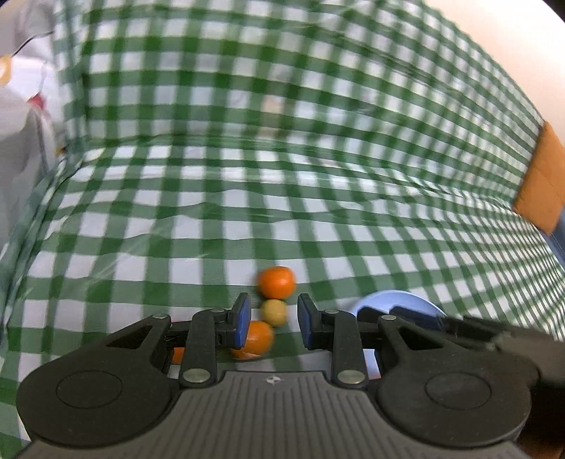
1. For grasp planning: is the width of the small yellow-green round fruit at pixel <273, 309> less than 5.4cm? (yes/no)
yes
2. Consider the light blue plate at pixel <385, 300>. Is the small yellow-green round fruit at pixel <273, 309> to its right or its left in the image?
left
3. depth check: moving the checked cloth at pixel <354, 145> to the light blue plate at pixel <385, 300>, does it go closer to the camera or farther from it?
closer
